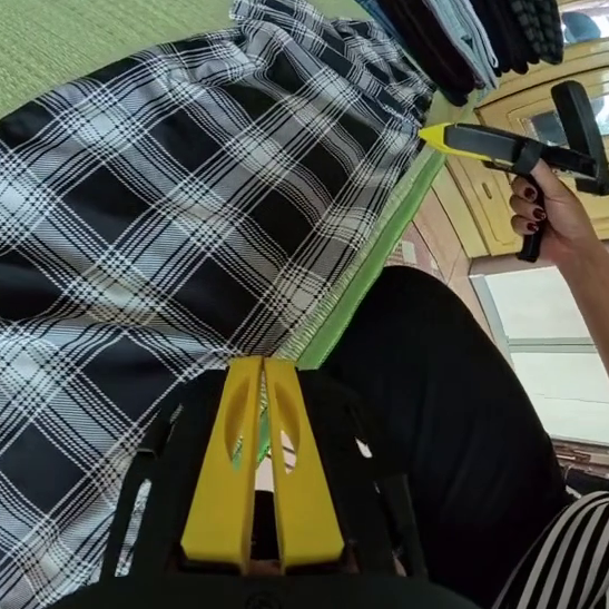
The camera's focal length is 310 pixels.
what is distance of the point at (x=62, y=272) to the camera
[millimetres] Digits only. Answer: 145
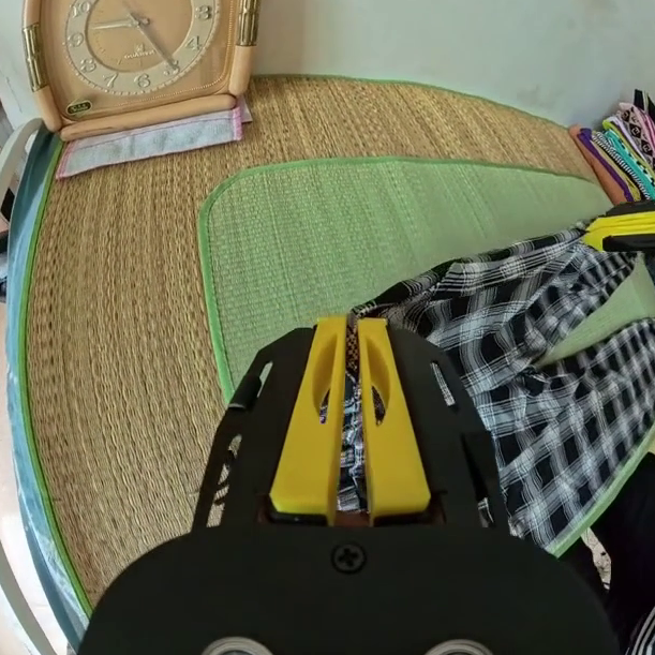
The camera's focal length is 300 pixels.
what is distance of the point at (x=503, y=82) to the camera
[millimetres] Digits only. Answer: 569
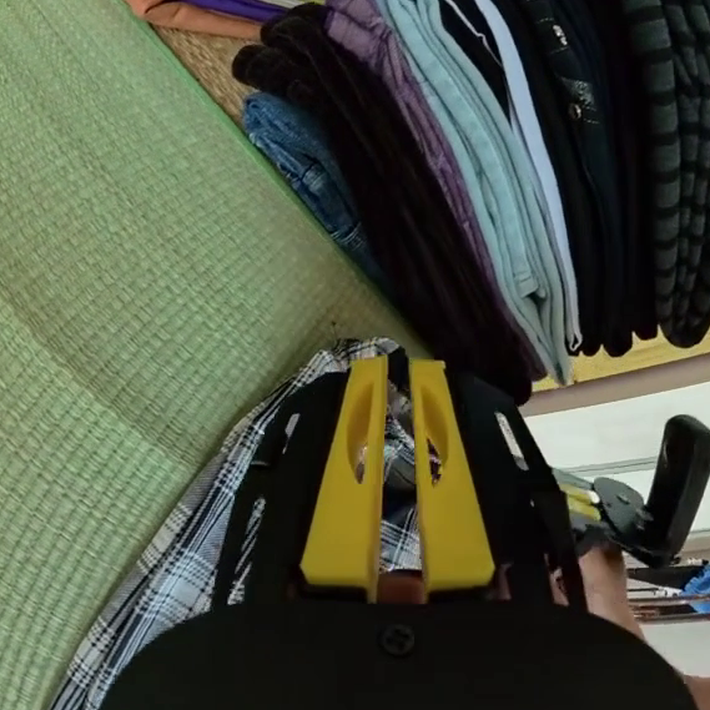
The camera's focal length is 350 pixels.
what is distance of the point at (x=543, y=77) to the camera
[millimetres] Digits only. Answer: 159
